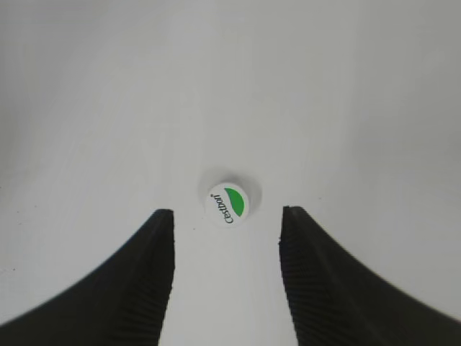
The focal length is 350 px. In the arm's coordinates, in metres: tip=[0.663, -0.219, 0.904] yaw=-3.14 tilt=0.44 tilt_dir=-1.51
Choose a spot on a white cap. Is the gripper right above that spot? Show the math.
White cap: pixel (226, 201)
Going straight down, the gripper lands at: (230, 202)
Error right in the image ≈ -0.002 m
Error up in the image ≈ 0.001 m
Image right, in the arm's axes = (cos(yaw), sin(yaw)) = (cos(-3.14), sin(-3.14)) = (-1.000, -0.002)
Image up, in the arm's axes = (-sin(yaw), cos(yaw)) = (0.002, -1.000)
Move = error right · image right + error up · image up = -0.002 · (-1.000, -0.002) + 0.001 · (0.002, -1.000) = (0.002, -0.001) m
New position = tip + move = (0.663, -0.219) + (0.002, -0.001) = (0.665, -0.220) m
Distance to move = √(0.002² + (-0.001)²) = 0.002 m
Lined up (within 0.02 m)? 0.002 < 0.02, so yes
